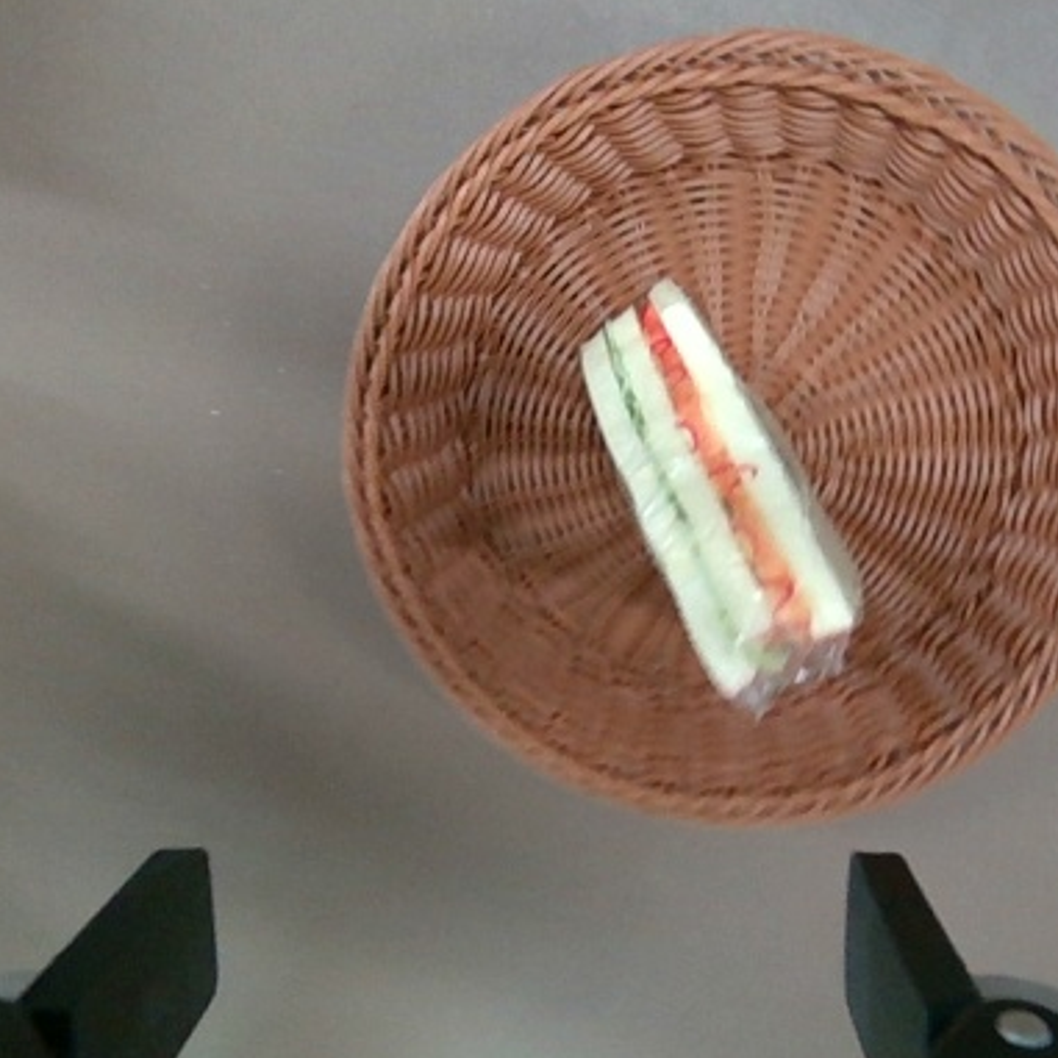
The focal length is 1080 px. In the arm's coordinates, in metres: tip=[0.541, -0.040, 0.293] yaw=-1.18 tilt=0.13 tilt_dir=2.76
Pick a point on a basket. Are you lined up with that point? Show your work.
Basket: pixel (504, 259)
Spot straight below the gripper: (637, 513)
Gap right in the image ~ -0.055 m
Gap up in the image ~ 0.083 m
Image right, in the arm's axes = (cos(yaw), sin(yaw)) = (cos(-1.18), sin(-1.18)) = (0.381, -0.925)
Image up, in the arm's axes = (-sin(yaw), cos(yaw)) = (0.925, 0.381)
Move = gap right * image right + gap up * image up = -0.055 * (0.381, -0.925) + 0.083 * (0.925, 0.381) = (0.056, 0.082) m
Goal = tip + move = (0.541, -0.040) + (0.056, 0.082) = (0.597, 0.042) m
Length of the move = sqrt(0.056**2 + 0.082**2) = 0.099 m
Lined up (within 0.02 m)? 0.099 >= 0.02, so no
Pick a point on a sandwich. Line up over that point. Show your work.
Sandwich: pixel (717, 501)
Spot straight below the gripper: (637, 513)
Gap right in the image ~ 0.027 m
Gap up in the image ~ 0.007 m
Image right, in the arm's axes = (cos(yaw), sin(yaw)) = (cos(-1.18), sin(-1.18)) = (0.381, -0.925)
Image up, in the arm's axes = (-sin(yaw), cos(yaw)) = (0.925, 0.381)
Move = gap right * image right + gap up * image up = 0.027 * (0.381, -0.925) + 0.007 * (0.925, 0.381) = (0.017, -0.022) m
Goal = tip + move = (0.541, -0.040) + (0.017, -0.022) = (0.558, -0.062) m
Length of the move = sqrt(0.017**2 + (-0.022)**2) = 0.028 m
Already lined up (within 0.02 m)? 0.028 >= 0.02, so no
